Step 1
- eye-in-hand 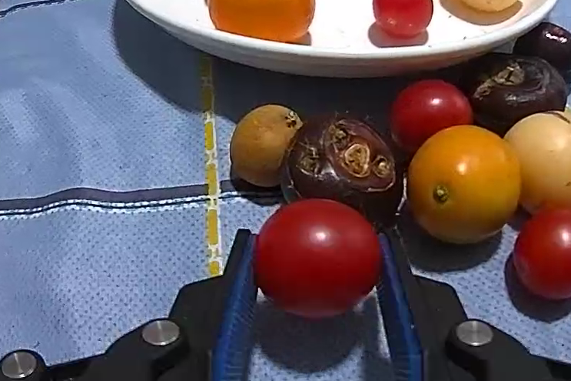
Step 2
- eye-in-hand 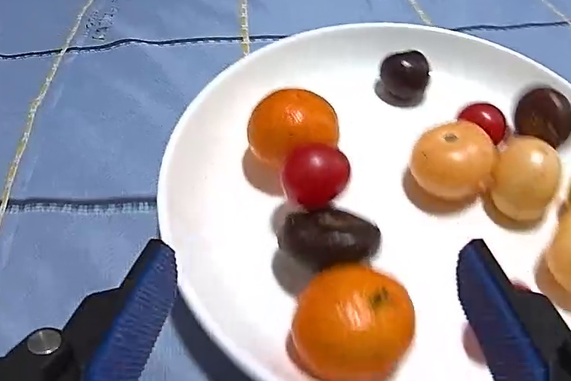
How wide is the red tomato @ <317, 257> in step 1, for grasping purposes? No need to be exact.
1 in
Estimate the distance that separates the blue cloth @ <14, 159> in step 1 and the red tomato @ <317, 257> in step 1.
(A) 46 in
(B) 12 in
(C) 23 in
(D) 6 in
D
